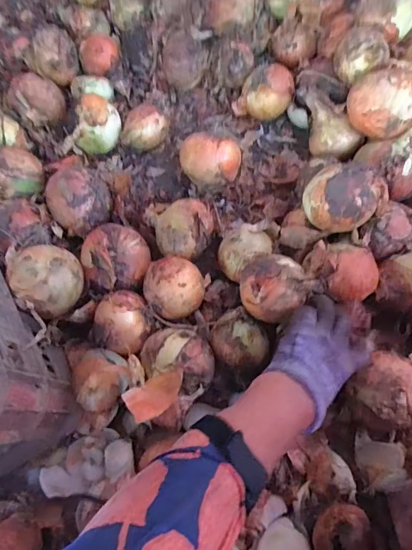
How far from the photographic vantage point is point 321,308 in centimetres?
42.4

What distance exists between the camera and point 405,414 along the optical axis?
1.347 ft

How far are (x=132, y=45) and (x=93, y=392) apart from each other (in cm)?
54.5

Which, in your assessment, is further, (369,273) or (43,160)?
(43,160)

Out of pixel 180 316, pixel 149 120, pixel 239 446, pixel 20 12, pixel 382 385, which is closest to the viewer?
pixel 239 446

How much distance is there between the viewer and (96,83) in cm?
62.4

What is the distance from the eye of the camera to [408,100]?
1.598ft

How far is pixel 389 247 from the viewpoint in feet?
1.604

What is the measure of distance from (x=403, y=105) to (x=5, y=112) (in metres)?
0.550

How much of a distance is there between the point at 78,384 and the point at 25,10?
70.6 centimetres

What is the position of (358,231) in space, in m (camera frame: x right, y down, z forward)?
(0.191, -0.054, 0.493)

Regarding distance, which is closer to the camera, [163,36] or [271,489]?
[271,489]

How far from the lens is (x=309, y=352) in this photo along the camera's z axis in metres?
0.378

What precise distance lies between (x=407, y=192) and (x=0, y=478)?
614mm

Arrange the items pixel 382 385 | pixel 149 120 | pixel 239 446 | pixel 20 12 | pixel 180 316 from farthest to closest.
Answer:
pixel 20 12, pixel 149 120, pixel 180 316, pixel 382 385, pixel 239 446

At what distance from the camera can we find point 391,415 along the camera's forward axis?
0.417 meters

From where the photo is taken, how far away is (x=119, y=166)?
623mm

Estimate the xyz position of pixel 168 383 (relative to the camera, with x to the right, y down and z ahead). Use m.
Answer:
(-0.040, 0.116, 0.424)

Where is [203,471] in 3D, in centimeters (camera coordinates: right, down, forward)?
(-0.2, 12.4, 24.9)

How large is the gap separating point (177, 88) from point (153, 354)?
17.59 inches

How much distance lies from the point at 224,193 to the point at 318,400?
344 millimetres

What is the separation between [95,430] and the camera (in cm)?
46.7

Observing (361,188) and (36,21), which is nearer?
(361,188)
